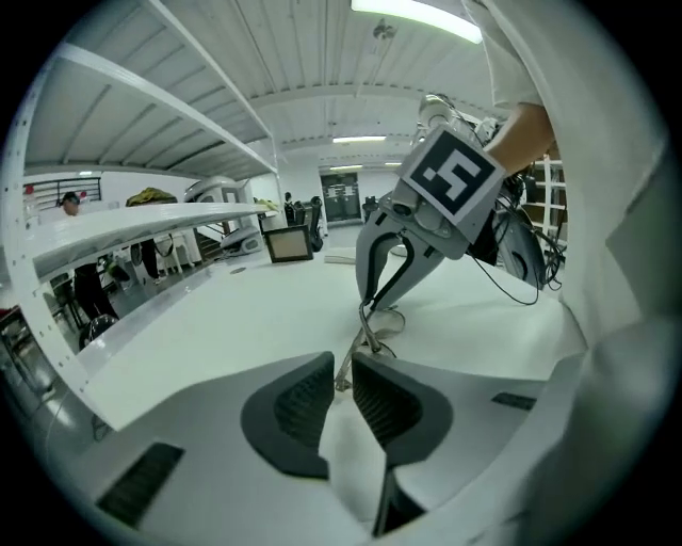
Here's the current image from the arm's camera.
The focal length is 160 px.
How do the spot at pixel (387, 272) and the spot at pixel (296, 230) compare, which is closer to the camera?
The spot at pixel (387, 272).
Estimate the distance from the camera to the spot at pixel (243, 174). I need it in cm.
132.8 cm.
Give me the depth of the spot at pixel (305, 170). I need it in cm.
436.3 cm.
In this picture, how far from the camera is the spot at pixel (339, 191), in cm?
468.4 cm.
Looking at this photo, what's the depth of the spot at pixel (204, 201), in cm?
79.5 cm.
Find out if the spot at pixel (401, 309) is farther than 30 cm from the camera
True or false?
False.
